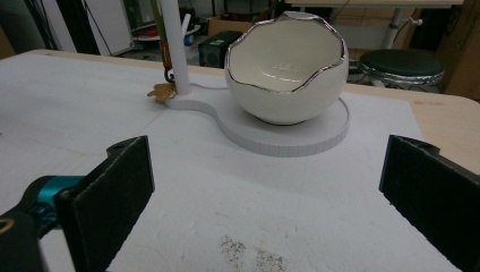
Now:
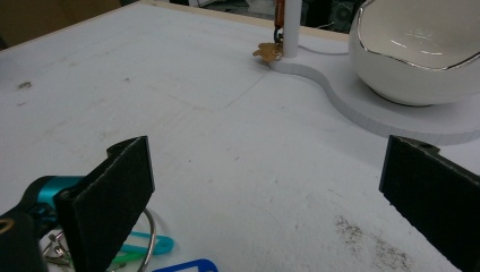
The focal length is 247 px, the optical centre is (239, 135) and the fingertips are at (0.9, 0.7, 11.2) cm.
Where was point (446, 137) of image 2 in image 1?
[312, 147]
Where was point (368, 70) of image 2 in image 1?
[242, 99]
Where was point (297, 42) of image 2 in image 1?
[188, 80]
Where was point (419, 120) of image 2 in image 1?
[291, 136]
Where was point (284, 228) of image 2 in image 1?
[170, 261]
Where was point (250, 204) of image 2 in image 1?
[135, 244]
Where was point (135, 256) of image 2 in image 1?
out of view
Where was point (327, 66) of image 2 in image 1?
[217, 99]
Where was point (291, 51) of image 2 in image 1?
[184, 89]
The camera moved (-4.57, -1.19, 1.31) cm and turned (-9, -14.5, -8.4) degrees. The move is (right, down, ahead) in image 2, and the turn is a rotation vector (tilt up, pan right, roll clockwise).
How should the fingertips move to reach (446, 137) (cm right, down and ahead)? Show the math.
Same point in image 1: (312, 147)
Lens distortion: small
Without the rotation = (312, 147) rotated by (9, 14.5, 8.4) degrees = (387, 124)
Disparity in x = 387 - 446 = -59 px
Pixels from centre = 387 - 239 = 148 px
Depth = (focal length · move right - pixels from centre · move ahead) / disparity = (247 · (-4.57) - 148 · 1.31) / (-59) = (-1128.79 - 193.88) / (-59) = -1322.67 / (-59) = 22.4 cm
Right of the camera ≈ 19.0 cm
Down from the camera ≈ 0.2 cm
Offset = (right, down, depth) - fingertips = (19.0, 0.2, 22.4) - (0.9, 0.7, 11.2) = (18.1, -0.5, 11.2) cm
Would the fingertips close on that exact spot? no
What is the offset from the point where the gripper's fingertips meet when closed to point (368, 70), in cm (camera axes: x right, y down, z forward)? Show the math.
Same point in image 1: (242, 99)
Lens distortion: small
Without the rotation = (242, 99) rotated by (9, 14.5, 8.4) degrees = (316, 61)
Disparity in x = 316 - 368 = -52 px
Pixels from centre = 316 - 239 = 77 px
Depth = (focal length · move right - pixels from centre · move ahead) / disparity = (247 · (-4.57) - 77 · 1.31) / (-52) = (-1128.79 - 100.87) / (-52) = -1229.66 / (-52) = 23.6 cm
Right of the camera = (x - centre x) · depth / focal length = (368 - 239) · 23.6 / 247 = 12.3 cm
Down from the camera = (y - centre y) · depth / focal length = (70 - 135) · 23.6 / 247 = -6.2 cm
Offset = (right, down, depth) - fingertips = (12.3, -6.2, 23.6) - (0.9, 0.7, 11.2) = (11.4, -6.9, 12.4) cm
Would the fingertips close on that exact spot? no
